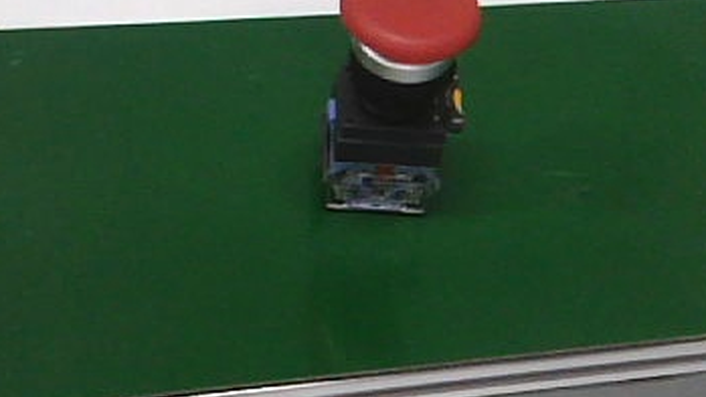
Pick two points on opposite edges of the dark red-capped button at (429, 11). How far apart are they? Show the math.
Physical size ~ 3.6 cm
Endpoints: (340, 11), (478, 11)
Size in the image = 478 - 340 = 138 px
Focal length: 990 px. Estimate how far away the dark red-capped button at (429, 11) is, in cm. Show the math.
Distance from the camera = focal length * physical size / size in the image = 990 * 3.6 / 138 = 25.8 cm
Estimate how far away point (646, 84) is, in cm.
36.6
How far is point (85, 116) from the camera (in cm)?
33.2
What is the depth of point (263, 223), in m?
0.31
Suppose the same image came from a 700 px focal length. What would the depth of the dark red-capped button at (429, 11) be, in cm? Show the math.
Distance from the camera = focal length * physical size / size in the image = 700 * 3.6 / 138 = 18.3 cm
